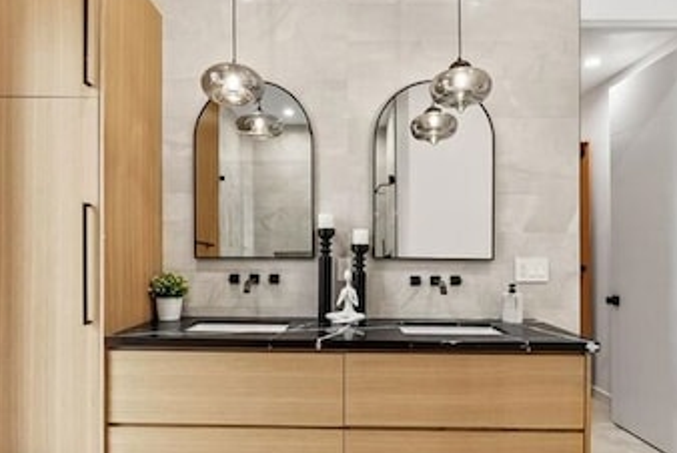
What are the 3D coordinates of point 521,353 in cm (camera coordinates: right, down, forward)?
(68, 48, 231)

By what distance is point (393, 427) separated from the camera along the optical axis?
2309mm

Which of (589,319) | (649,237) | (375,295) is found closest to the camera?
(375,295)

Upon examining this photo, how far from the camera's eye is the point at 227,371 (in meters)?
2.34

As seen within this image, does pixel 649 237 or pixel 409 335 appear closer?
pixel 409 335

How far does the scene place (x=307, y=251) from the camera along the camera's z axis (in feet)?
10.1

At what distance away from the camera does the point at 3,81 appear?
237 centimetres

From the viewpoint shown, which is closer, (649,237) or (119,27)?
(119,27)

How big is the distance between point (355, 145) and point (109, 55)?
1202 mm

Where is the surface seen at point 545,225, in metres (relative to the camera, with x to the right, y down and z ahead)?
(1.02, 0.00, 3.08)

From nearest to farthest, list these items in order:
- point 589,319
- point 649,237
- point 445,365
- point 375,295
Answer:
point 445,365, point 375,295, point 649,237, point 589,319

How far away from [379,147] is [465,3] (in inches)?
32.3

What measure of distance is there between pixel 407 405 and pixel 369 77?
1611 millimetres

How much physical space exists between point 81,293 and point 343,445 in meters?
1.13

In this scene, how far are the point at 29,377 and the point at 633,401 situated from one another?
3.45 m

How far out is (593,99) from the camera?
5251 millimetres

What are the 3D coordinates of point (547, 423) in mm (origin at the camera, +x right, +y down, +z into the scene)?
(777, 735, 2293)

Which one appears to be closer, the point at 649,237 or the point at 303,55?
the point at 303,55

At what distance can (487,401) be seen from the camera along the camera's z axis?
2300 mm

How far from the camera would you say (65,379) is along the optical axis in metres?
2.32

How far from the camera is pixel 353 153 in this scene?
3095 mm

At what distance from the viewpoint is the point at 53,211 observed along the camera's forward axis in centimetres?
235

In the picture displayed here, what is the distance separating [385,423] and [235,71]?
4.85ft
